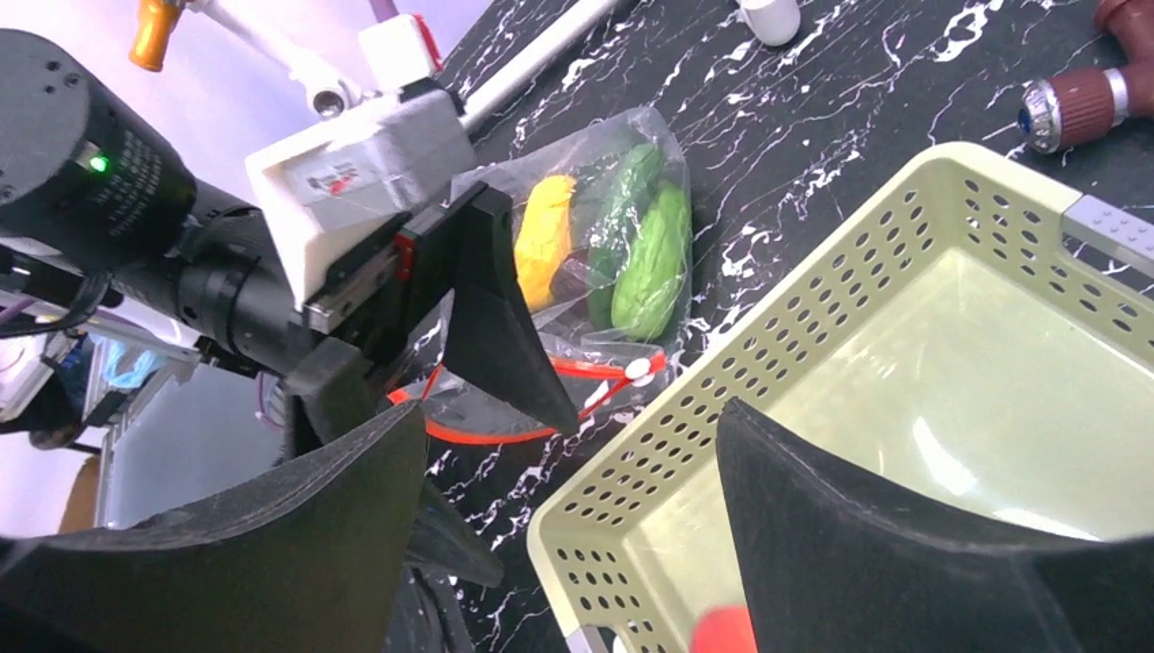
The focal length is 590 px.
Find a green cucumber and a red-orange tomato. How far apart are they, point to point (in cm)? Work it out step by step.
Green cucumber: at (651, 279), depth ≈ 40.1 cm
Red-orange tomato: at (719, 625), depth ≈ 31.9 cm
Gap in the image plane ≈ 19.7 cm
Depth gap = 40.1 − 31.9 = 8.2 cm
Total distance = √(gap in the image plane² + depth gap²) = √(19.7² + 8.2²) = 21.3 cm
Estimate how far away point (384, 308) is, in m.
0.230
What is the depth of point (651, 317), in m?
0.399
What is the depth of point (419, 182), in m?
0.164
